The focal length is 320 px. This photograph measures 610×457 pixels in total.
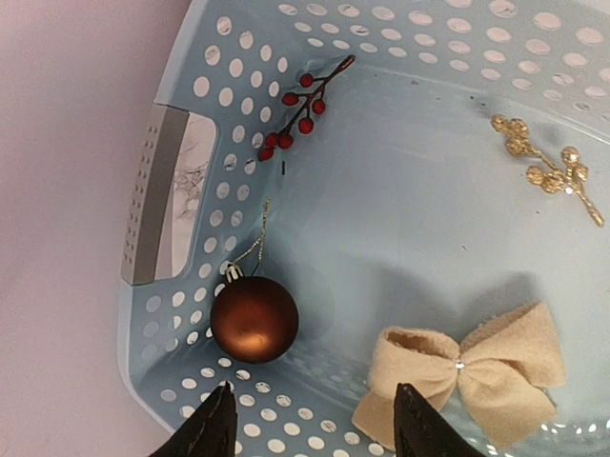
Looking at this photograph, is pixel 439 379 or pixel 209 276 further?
pixel 209 276

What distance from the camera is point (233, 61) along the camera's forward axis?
0.130 meters

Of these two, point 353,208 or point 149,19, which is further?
point 149,19

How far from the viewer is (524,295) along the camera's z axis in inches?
5.17

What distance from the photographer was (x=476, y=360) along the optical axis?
0.432ft

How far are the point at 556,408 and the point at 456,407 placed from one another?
0.059m

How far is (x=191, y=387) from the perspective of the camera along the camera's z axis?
15.4cm

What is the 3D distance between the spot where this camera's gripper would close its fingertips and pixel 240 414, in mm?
77

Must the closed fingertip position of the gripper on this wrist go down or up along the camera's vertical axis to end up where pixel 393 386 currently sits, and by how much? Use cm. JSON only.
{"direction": "down", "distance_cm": 2.0}

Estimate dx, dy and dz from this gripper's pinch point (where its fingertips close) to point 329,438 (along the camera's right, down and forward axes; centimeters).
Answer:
(0.9, 5.4, 5.3)

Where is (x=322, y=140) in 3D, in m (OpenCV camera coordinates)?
(0.006, -0.052, 0.173)

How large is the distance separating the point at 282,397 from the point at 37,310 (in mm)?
183

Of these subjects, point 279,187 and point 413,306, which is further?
point 279,187

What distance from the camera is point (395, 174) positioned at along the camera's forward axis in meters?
0.157

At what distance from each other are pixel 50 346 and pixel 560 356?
12.62 inches

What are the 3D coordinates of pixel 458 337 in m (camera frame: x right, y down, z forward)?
(0.075, 0.052, 0.146)

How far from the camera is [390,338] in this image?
0.464ft

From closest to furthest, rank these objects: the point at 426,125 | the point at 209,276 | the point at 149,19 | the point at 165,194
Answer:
the point at 165,194 → the point at 426,125 → the point at 209,276 → the point at 149,19

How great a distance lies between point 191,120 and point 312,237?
9.0 cm

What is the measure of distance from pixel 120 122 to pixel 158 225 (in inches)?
6.23

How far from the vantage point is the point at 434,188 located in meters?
0.149

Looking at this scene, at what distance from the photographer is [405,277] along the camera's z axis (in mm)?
158

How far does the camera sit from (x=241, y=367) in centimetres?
18.0

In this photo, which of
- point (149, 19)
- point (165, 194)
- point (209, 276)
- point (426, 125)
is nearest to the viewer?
point (165, 194)

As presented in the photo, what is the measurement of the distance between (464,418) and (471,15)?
193 mm

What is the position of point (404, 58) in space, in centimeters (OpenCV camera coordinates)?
(4.6, -8.7, 13.7)

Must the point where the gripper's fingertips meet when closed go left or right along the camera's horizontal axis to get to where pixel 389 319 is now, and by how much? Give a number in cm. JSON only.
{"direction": "right", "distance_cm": 4.0}
